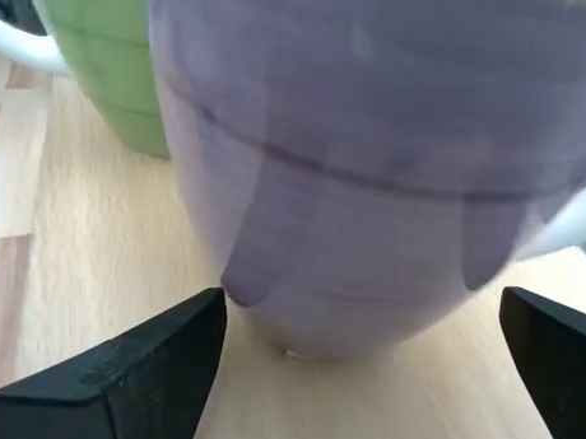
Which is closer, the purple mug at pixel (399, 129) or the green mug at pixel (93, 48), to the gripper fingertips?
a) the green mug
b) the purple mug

b)

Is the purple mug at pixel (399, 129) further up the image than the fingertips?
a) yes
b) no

a)

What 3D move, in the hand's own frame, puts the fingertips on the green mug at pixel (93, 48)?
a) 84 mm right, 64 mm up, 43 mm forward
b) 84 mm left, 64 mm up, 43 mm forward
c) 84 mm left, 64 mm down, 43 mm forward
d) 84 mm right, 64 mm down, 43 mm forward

b)

